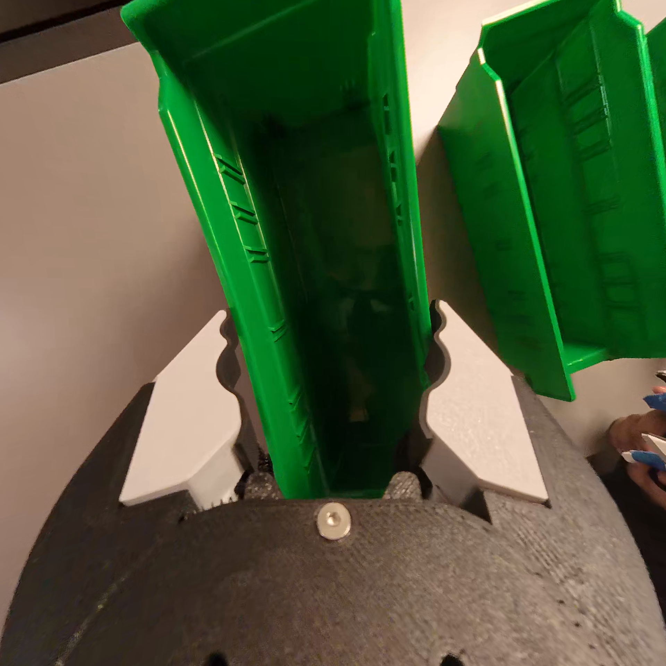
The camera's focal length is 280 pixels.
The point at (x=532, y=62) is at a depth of 24 cm.
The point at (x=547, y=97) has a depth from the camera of 25 cm.
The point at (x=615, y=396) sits 34 cm from the camera.
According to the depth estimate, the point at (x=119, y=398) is 30 cm from the camera.
